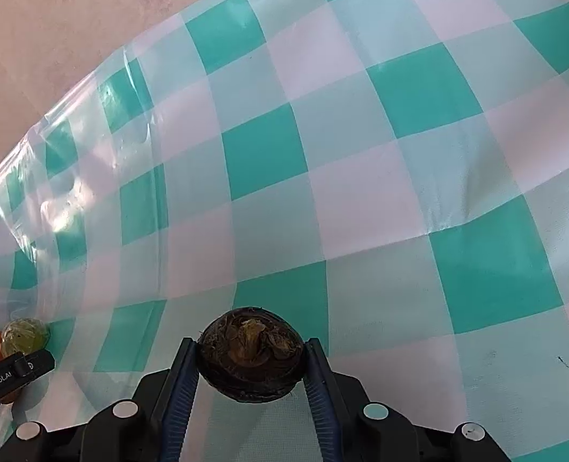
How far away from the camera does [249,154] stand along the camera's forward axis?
0.733 ft

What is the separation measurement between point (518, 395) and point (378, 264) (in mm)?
95

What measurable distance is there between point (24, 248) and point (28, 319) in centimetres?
13.4

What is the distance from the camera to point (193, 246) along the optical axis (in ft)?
0.738

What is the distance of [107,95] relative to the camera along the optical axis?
10.78 inches

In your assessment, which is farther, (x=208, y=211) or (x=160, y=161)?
(x=160, y=161)

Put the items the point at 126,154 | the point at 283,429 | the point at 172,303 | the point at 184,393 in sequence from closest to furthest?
the point at 184,393, the point at 283,429, the point at 172,303, the point at 126,154

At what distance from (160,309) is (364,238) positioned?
14.3 centimetres

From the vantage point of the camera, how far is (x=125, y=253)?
0.256 meters

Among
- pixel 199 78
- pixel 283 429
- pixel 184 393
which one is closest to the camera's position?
pixel 184 393

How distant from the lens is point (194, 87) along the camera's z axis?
249mm

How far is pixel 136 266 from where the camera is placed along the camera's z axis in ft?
0.805

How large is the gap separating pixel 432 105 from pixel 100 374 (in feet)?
0.907

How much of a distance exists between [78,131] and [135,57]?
104 mm

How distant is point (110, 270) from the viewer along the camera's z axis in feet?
0.852

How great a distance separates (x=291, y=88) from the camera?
0.216 m

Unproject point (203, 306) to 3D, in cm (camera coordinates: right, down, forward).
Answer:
(-5.0, 4.7, 19.7)

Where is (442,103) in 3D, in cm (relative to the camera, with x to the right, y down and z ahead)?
(9.3, -7.7, 17.0)

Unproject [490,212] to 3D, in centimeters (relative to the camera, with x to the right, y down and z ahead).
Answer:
(10.4, -1.2, 14.4)

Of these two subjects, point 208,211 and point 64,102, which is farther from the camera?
point 64,102

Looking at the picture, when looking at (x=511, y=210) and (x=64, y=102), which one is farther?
(x=64, y=102)

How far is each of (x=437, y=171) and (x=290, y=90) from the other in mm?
113

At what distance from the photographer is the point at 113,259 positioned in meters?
0.262
